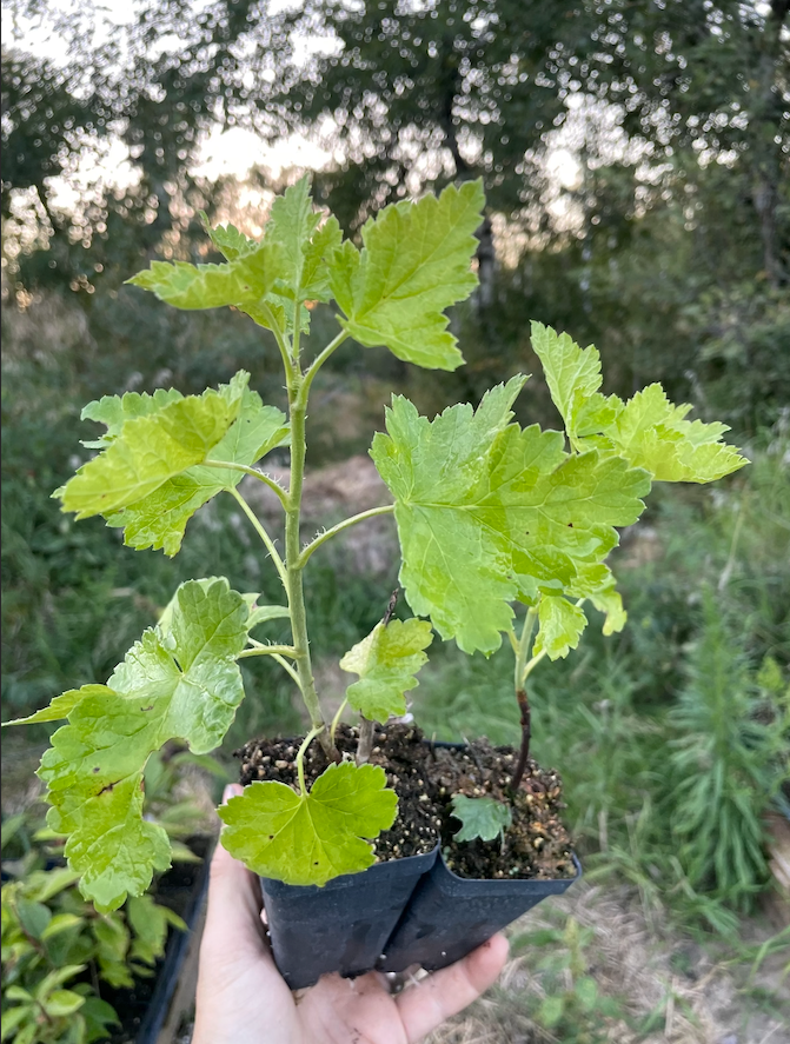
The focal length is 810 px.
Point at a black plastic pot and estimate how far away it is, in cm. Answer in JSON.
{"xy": [460, 915], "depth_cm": 31.6}
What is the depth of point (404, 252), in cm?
19.5
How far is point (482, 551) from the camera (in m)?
0.213
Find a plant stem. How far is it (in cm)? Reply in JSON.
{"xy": [296, 567], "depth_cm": 23.5}
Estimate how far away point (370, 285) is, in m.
0.199
